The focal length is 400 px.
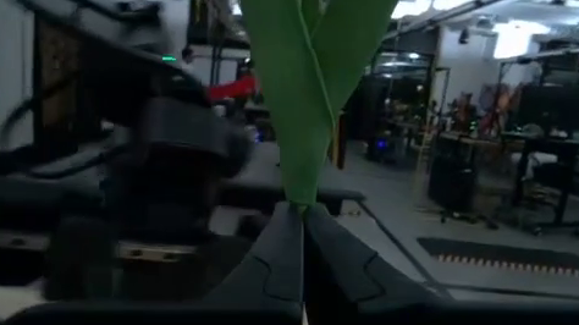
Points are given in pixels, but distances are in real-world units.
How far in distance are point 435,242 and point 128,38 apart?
350.8cm

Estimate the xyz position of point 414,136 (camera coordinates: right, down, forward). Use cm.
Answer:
(163.0, -34.7, 530.8)

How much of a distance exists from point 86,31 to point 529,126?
4.736 meters

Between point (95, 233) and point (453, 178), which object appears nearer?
point (95, 233)

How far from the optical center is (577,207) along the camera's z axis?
422.8cm

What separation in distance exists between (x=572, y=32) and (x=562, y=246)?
265.7 cm

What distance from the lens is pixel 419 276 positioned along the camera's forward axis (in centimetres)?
276.7

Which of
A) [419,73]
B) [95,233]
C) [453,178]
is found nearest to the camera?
[95,233]

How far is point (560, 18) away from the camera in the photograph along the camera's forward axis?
4766 millimetres

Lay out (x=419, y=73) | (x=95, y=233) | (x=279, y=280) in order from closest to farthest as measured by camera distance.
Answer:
(x=279, y=280)
(x=95, y=233)
(x=419, y=73)

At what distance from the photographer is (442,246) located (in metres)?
3.334

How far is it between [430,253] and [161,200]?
3230mm

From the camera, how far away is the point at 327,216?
9.6 cm

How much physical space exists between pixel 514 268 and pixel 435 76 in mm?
2817

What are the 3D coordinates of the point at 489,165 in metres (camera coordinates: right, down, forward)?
(2.197, 0.032, 4.516)

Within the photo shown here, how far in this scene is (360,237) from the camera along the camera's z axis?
10.956ft

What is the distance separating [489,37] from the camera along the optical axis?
497.1 centimetres

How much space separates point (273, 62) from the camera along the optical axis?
0.345 ft

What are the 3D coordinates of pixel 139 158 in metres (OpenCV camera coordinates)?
(-0.086, -0.002, 0.222)

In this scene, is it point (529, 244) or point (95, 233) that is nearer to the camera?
point (95, 233)

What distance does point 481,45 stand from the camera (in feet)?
16.422

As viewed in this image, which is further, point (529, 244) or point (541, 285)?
point (529, 244)
